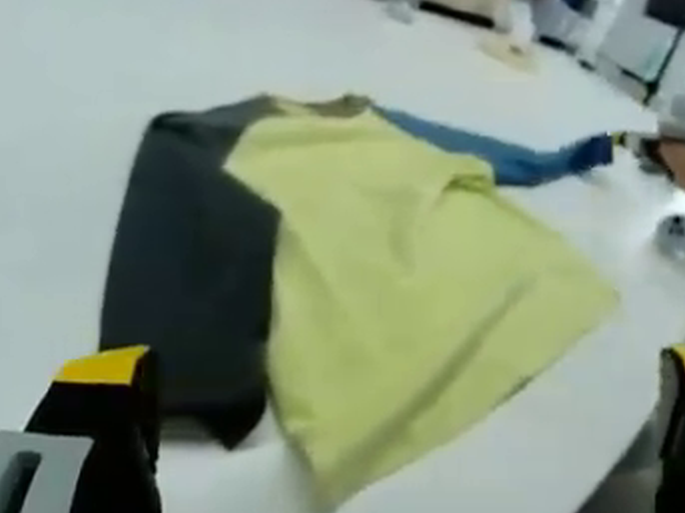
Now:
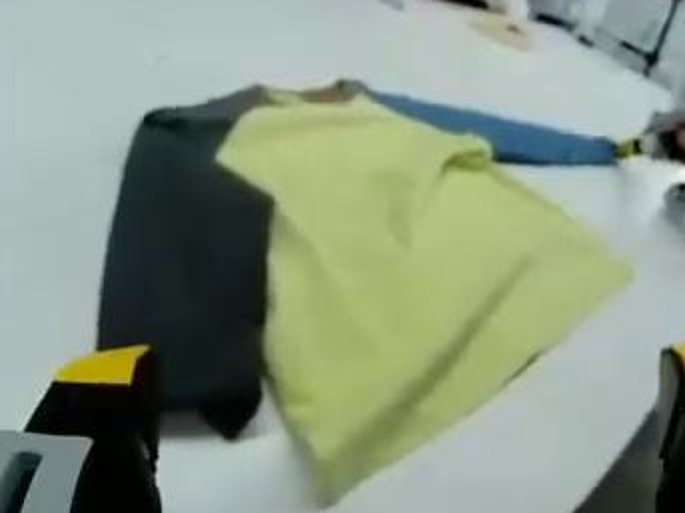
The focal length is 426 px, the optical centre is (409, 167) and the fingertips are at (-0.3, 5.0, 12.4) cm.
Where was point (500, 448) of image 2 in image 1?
[492, 464]
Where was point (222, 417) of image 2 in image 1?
[223, 426]
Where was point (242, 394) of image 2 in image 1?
[244, 404]
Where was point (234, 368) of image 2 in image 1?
[236, 378]
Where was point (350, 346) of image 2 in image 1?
[350, 361]
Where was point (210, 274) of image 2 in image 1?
[215, 282]
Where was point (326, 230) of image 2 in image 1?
[330, 244]
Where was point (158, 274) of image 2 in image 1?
[163, 279]
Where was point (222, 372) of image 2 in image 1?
[224, 381]
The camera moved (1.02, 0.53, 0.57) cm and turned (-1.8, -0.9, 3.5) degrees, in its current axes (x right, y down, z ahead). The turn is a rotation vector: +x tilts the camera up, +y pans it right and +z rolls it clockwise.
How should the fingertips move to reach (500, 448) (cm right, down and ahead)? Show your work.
Same point in image 1: (492, 464)
Lens distortion: too large to triangulate
Depth by eye ≈ 20.3 cm
Right of the camera ≈ 5.3 cm
Down from the camera ≈ 16.2 cm
From the fingertips = (right, down, depth) − fingertips = (5.3, 16.2, 20.3) − (-0.3, 5.0, 12.4) = (5.6, 11.2, 7.9) cm
Would closing now pinch that exact spot? no
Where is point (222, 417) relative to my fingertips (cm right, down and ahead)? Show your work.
Same point in image 1: (223, 426)
Lens distortion: too large to triangulate
Depth by eye ≈ 16.9 cm
Right of the camera ≈ -9.2 cm
Down from the camera ≈ 12.4 cm
From the fingertips = (right, down, depth) − fingertips = (-9.2, 12.4, 16.9) − (-0.3, 5.0, 12.4) = (-8.9, 7.4, 4.5) cm
Would closing now pinch that exact spot? no
